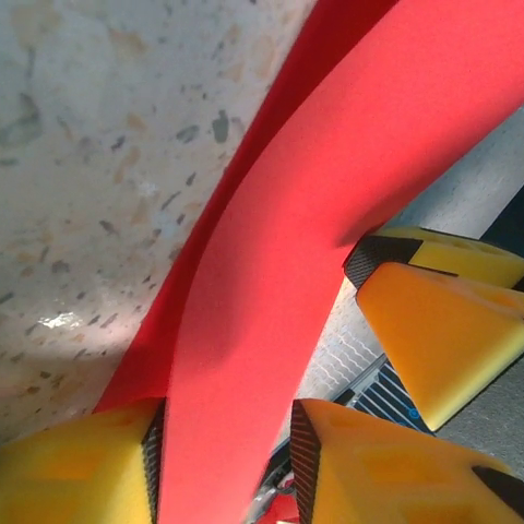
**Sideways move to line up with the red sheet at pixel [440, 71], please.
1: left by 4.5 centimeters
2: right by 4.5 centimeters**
2

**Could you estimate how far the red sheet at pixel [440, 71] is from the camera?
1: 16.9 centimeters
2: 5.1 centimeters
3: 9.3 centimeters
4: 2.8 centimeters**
3

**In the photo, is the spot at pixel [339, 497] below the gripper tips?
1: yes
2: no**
1

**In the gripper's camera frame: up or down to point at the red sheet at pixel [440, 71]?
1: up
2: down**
1

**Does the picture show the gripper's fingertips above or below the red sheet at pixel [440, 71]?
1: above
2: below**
2

